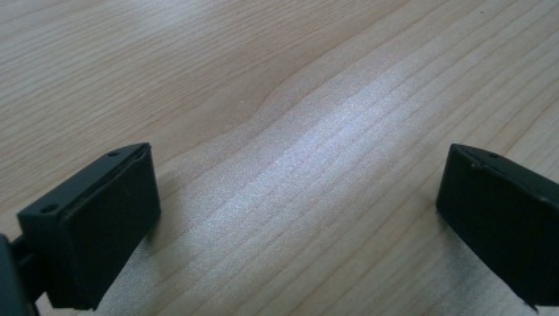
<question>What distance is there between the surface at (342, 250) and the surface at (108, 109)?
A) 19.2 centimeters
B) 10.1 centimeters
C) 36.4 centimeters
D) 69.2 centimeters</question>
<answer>B)</answer>
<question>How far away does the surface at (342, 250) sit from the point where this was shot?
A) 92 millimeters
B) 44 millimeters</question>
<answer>A)</answer>
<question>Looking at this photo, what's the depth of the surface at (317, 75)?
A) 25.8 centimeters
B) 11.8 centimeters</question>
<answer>B)</answer>
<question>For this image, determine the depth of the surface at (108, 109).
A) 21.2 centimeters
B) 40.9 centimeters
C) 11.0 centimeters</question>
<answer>C)</answer>
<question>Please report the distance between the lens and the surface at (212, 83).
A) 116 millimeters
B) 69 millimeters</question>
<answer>A)</answer>
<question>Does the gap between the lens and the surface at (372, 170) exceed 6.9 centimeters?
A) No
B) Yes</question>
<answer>B)</answer>
